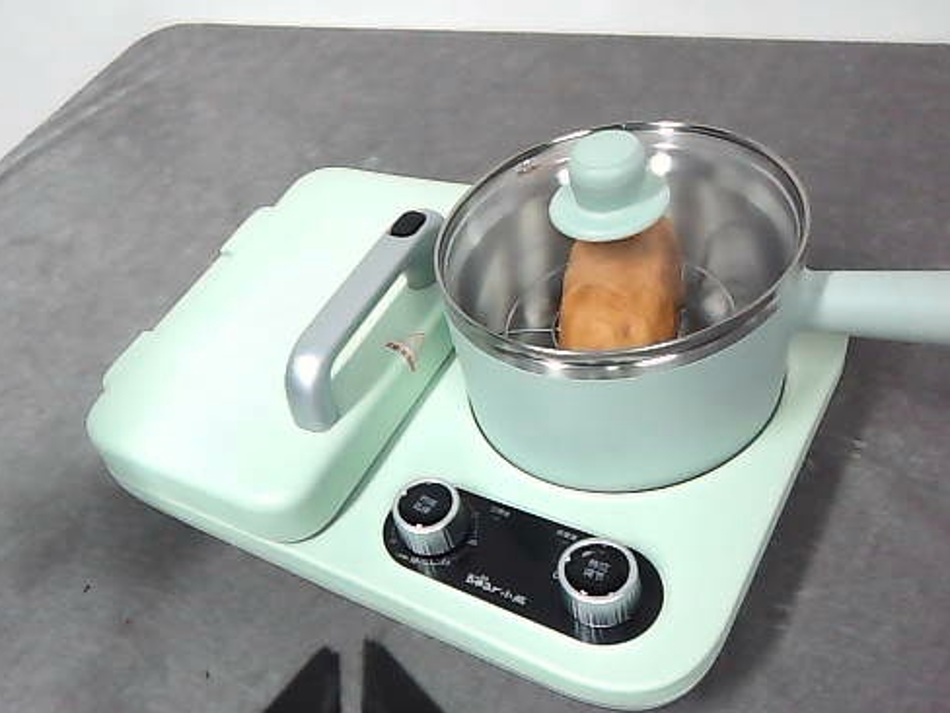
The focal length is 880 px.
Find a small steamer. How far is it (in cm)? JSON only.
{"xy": [623, 417], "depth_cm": 36.8}
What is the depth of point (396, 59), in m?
0.830
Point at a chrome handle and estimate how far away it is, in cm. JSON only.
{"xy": [341, 332], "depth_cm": 43.1}
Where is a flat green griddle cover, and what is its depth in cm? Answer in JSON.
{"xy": [236, 373], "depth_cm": 48.5}
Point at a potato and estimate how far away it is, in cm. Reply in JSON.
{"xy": [621, 293], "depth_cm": 37.6}
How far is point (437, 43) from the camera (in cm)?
82.8
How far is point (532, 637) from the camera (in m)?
0.377
